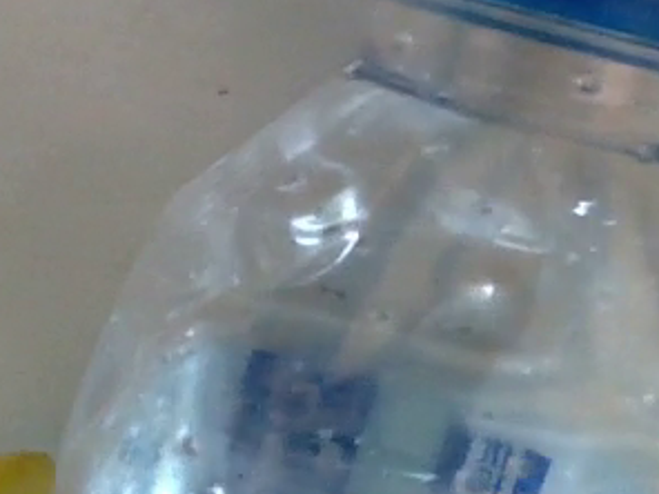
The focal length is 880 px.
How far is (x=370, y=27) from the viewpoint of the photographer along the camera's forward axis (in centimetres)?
9.4

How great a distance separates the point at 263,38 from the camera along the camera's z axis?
9.5 cm

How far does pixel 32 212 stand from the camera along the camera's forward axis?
0.330ft

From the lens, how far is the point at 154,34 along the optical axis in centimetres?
9.5

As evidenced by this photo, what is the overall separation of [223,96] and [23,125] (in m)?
0.023

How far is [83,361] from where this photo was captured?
106 mm

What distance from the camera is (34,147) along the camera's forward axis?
0.098 m

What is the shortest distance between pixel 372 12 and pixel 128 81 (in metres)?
0.028

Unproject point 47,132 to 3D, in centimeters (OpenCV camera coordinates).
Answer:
(-3.1, -1.3, 9.8)

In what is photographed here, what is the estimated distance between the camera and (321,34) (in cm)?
9.5

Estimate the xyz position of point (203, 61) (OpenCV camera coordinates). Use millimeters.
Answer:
(-14, -20, 95)

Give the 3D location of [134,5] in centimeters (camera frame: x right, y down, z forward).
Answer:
(-2.1, -2.6, 9.4)

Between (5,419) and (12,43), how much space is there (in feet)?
0.148

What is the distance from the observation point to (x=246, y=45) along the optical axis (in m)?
0.095

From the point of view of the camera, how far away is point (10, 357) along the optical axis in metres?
0.106
